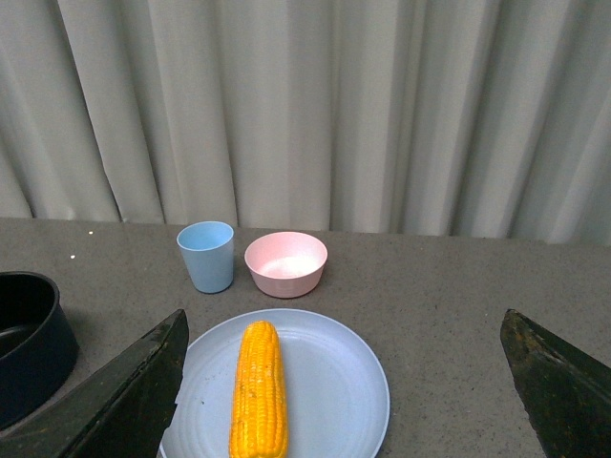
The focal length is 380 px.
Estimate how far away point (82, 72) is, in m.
0.561
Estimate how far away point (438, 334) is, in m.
0.471
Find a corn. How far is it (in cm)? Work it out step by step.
Location: (260, 390)
Endpoints: (234, 389), (284, 389)
Size in the image = 284 - 234 = 50 px
Physical size ~ 4.7 cm
Distance = focal length * physical size / size in the image = 380 * 4.7 / 50 = 35.7 cm
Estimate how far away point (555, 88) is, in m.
0.565
